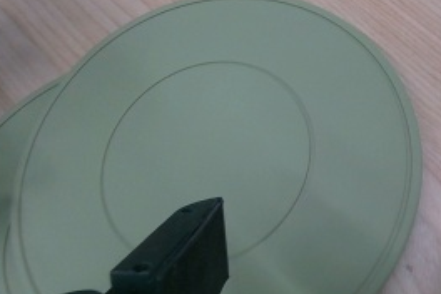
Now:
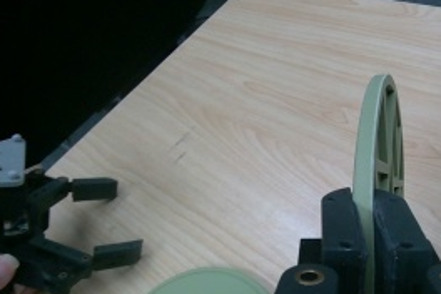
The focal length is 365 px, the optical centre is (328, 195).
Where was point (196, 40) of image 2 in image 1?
out of view
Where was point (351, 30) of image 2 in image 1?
out of view
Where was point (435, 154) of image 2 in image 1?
out of view
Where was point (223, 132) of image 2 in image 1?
out of view
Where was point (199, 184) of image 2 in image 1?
out of view
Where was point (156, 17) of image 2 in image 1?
out of view
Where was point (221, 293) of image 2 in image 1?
[188, 100]
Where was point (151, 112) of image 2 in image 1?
out of view
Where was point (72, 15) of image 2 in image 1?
out of view
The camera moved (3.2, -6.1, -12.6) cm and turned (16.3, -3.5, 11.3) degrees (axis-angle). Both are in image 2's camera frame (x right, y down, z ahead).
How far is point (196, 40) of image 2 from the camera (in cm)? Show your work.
In image 1: out of view, so can't triangulate
Depth by eye: about 50.7 cm
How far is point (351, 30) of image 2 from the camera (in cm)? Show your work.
In image 1: out of view, so can't triangulate
Depth by eye: about 42.7 cm
